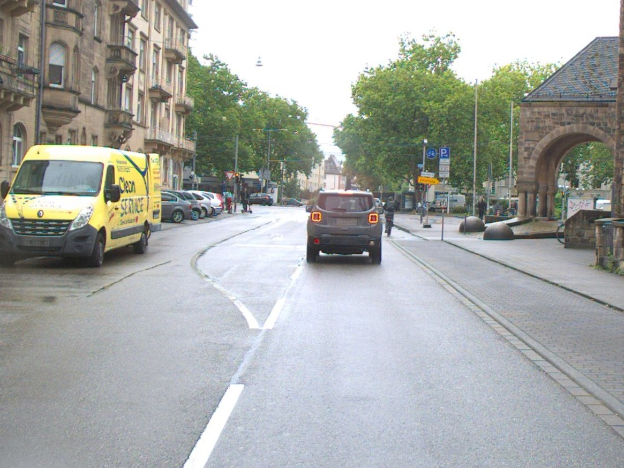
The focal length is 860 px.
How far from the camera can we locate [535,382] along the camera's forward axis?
727 cm

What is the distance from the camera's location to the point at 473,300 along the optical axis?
13.2 meters

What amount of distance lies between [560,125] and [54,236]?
34.8 metres

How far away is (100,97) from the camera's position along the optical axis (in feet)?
165

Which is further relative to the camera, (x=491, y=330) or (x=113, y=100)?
(x=113, y=100)

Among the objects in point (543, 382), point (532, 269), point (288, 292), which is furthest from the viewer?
point (532, 269)

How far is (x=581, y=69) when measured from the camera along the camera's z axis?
4717 centimetres

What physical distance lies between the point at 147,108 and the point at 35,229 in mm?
46424

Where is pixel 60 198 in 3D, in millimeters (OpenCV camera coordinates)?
(-4987, -673, 17622)

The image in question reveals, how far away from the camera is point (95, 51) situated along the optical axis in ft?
160

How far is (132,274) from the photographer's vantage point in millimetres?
16432

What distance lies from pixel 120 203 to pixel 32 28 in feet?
74.7

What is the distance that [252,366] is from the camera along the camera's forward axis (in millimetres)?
7893

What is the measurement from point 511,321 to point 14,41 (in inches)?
1190

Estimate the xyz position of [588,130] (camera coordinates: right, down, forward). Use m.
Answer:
(14.92, -5.32, 45.60)

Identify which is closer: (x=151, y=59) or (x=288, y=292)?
(x=288, y=292)

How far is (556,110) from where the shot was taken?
46294 millimetres

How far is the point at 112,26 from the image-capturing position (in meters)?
52.7

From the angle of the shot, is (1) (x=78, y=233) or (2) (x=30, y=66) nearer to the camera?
(1) (x=78, y=233)

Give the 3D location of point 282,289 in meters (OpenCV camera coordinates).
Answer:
(-0.48, 0.85, 14.08)

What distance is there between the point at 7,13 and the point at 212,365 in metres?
30.4

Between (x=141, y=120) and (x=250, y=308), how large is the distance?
52.0 m

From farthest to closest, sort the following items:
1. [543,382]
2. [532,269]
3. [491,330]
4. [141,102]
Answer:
[141,102] → [532,269] → [491,330] → [543,382]
